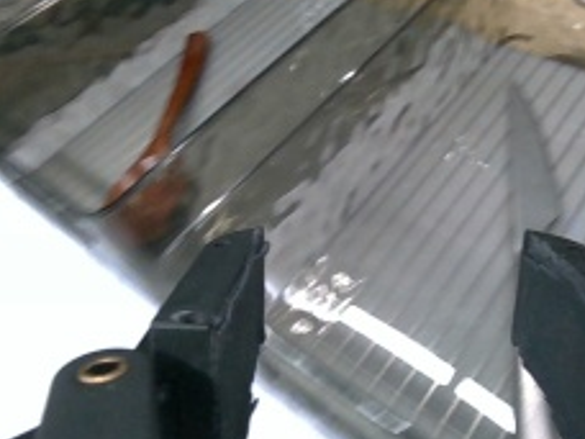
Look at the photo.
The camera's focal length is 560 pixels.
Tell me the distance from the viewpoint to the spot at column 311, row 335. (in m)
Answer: About 0.243 m from the camera.
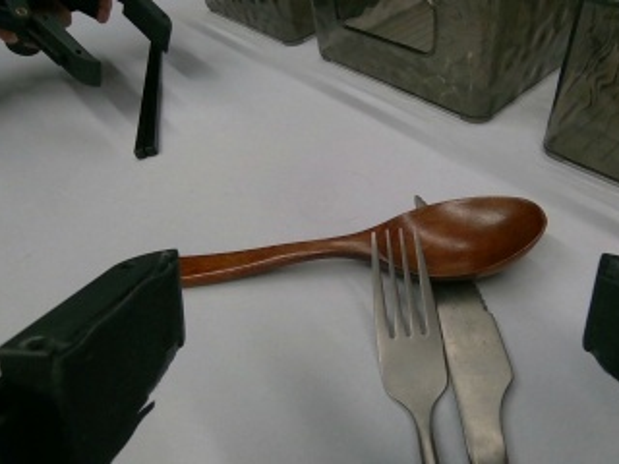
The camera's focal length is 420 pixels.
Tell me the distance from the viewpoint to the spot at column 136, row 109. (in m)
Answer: About 0.317 m from the camera.
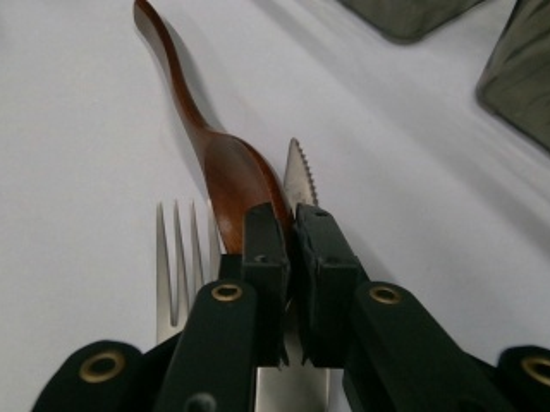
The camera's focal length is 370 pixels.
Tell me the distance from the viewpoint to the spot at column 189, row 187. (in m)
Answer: About 0.144 m from the camera.
